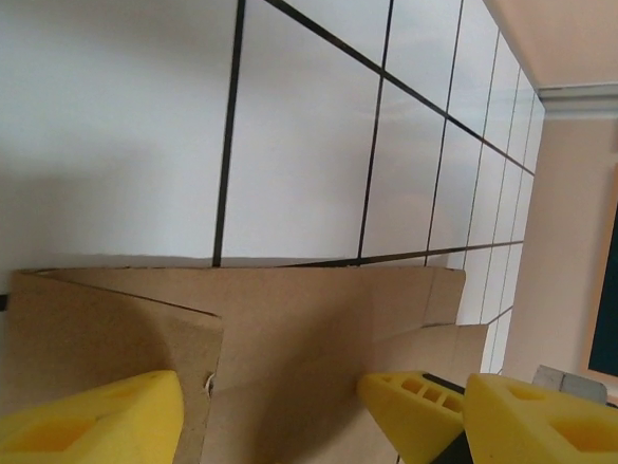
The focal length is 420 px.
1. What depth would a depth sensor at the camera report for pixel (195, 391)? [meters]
Roughly 0.096 m.
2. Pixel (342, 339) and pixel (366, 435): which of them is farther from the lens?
Pixel (366, 435).
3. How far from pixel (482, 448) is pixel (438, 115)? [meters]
Roughly 0.244 m.
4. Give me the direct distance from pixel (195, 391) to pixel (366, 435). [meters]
Roughly 0.201 m.
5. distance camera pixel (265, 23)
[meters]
Roughly 0.149 m.
